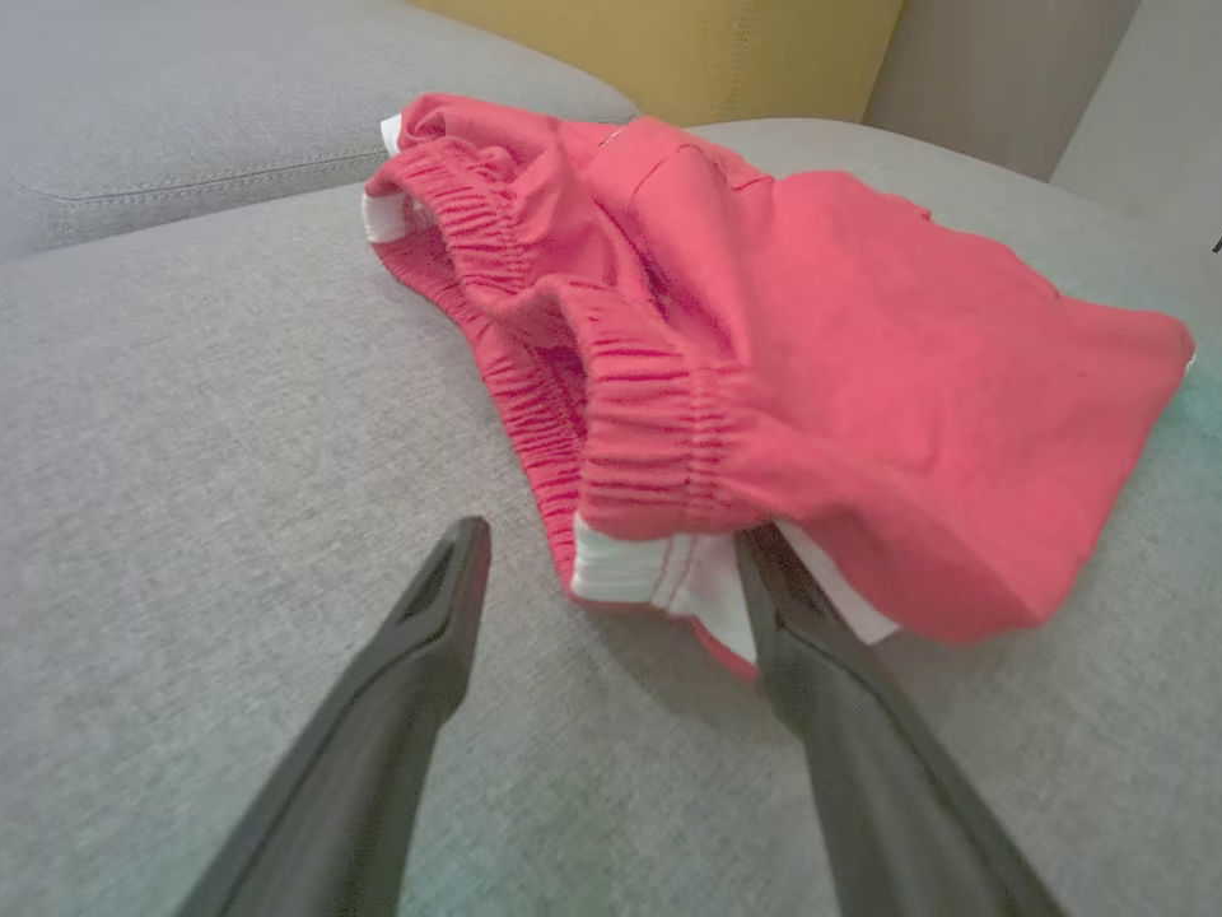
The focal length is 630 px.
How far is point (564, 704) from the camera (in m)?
0.117
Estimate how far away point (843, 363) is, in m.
0.170
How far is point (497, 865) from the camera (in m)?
0.098
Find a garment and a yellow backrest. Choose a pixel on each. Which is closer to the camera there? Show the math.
Garment: at (695, 288), depth ≈ 14.9 cm
Yellow backrest: at (707, 59), depth ≈ 62.7 cm
Depths: 14.9 < 62.7
Closer: garment
